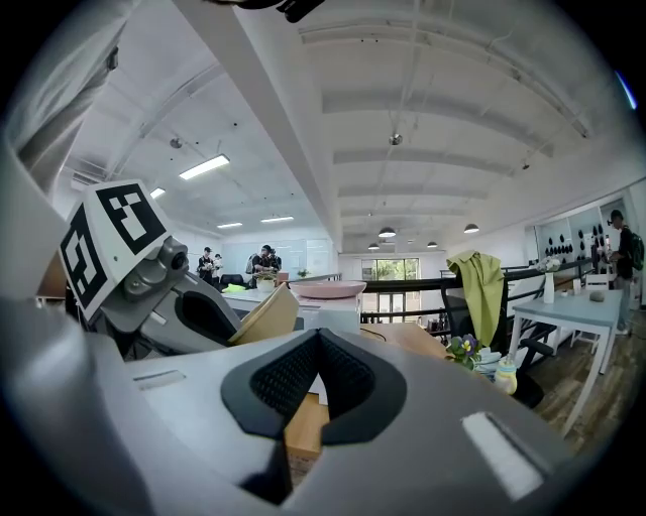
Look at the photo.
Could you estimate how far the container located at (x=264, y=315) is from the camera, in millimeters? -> 144
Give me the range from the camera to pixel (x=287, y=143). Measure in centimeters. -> 111.7
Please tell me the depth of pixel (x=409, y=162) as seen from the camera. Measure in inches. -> 115.2
